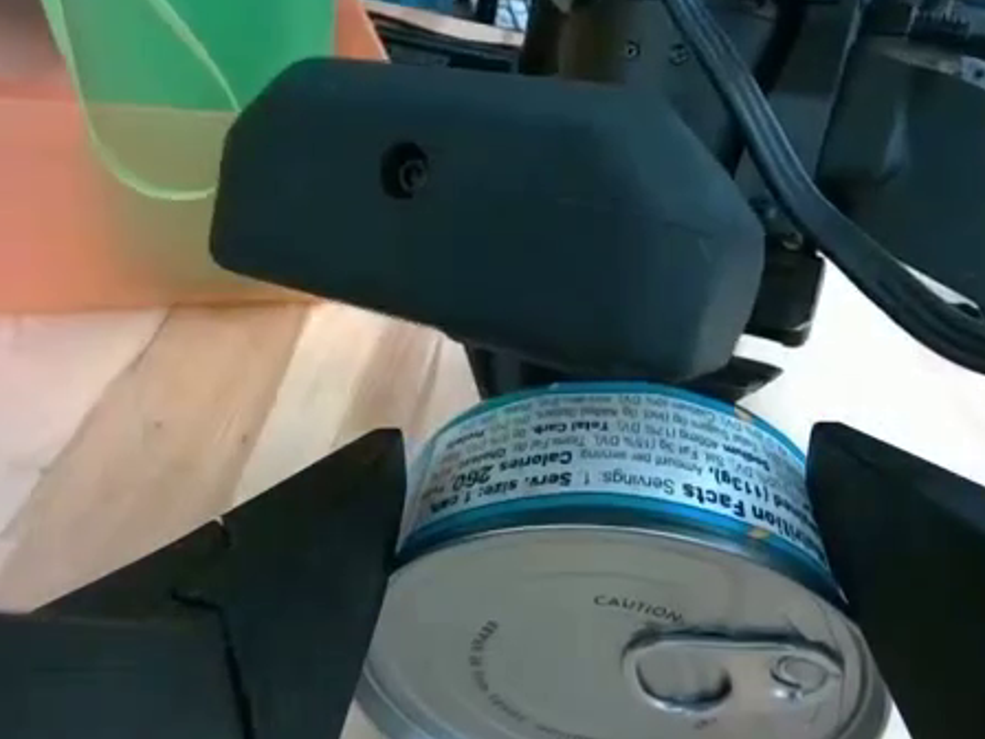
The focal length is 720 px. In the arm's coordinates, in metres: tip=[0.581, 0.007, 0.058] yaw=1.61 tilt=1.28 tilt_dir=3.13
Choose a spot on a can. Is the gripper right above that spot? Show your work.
Can: at (614, 614)
Where the gripper would land: (623, 466)
Offset right in the image ≈ -0.001 m
Offset up in the image ≈ -0.020 m
Image right, in the arm's axes = (cos(yaw), sin(yaw)) = (cos(1.61), sin(1.61)) = (-0.039, 0.999)
Image up, in the arm's axes = (-sin(yaw), cos(yaw)) = (-0.999, -0.039)
Move = offset right × image right + offset up × image up = -0.001 × (-0.039, 0.999) + (-0.020) × (-0.999, -0.039) = (0.020, 0.000) m
Goal = tip + move = (0.581, 0.007) + (0.020, 0.000) = (0.601, 0.007) m
Distance to move = √(0.020² + 0.000²) = 0.02000 m
Lined up (within 0.02 m)? 0.02000 ≥ 0.02, so no
